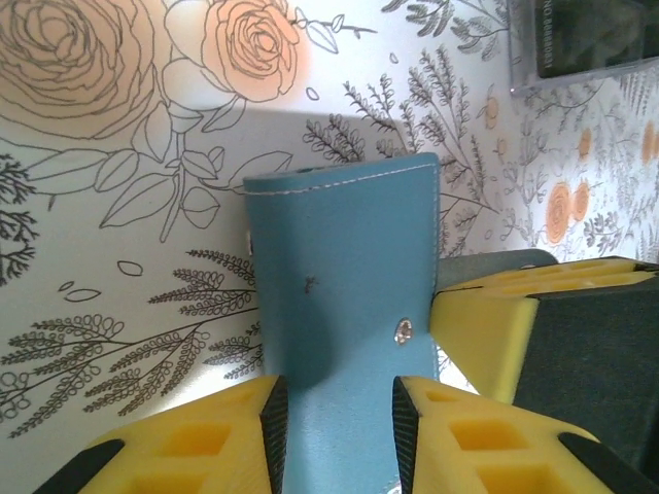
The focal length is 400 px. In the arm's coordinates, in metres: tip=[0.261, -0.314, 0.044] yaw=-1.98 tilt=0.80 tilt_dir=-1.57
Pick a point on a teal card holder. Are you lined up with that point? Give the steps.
Teal card holder: at (340, 256)
Going straight down, the gripper lands at: (317, 382)
Error right in the picture ≈ 0.007 m
Error up in the picture ≈ 0.031 m
Picture right, in the arm's axes = (cos(yaw), sin(yaw)) = (cos(-1.98), sin(-1.98)) = (-0.398, -0.917)
Picture up, in the arm's axes = (-sin(yaw), cos(yaw)) = (0.917, -0.398)
Move = error right * picture right + error up * picture up = 0.007 * (-0.398, -0.917) + 0.031 * (0.917, -0.398) = (0.026, -0.019) m
Target = tip + move = (0.261, -0.314) + (0.026, -0.019) = (0.287, -0.333) m
Distance to move = sqrt(0.026^2 + (-0.019)^2) = 0.032 m
Lined up (within 0.02 m)? 0.032 >= 0.02, so no
